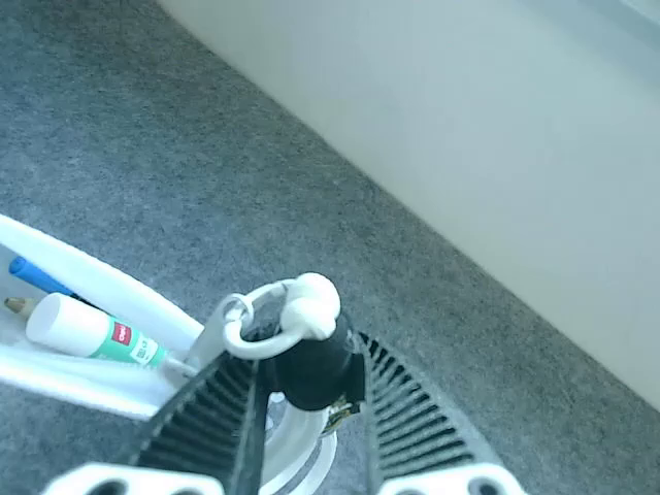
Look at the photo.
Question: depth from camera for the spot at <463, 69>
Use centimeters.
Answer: It's 36.0 centimeters away.

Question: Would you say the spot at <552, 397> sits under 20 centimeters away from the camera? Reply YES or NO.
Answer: NO.

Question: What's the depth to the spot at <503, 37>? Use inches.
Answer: About 13.0 inches.

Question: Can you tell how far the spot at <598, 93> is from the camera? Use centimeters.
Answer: I'd estimate 31.2 centimeters.

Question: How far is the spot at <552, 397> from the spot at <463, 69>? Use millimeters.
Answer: Roughly 268 millimeters.

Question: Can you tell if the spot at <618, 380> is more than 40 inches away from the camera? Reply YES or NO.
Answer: NO.

